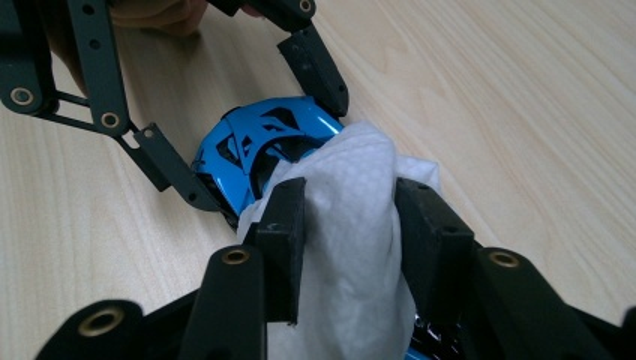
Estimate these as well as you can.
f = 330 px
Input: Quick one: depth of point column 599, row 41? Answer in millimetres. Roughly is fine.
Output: 209 mm.
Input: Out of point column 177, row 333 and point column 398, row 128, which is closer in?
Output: Point column 177, row 333.
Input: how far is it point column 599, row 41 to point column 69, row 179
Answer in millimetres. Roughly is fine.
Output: 318 mm.
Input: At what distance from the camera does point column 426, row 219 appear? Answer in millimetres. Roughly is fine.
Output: 74 mm.
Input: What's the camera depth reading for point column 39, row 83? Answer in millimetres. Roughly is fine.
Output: 97 mm.
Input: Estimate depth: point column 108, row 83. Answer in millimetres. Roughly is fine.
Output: 105 mm.
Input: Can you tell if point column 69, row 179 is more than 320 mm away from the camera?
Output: No.
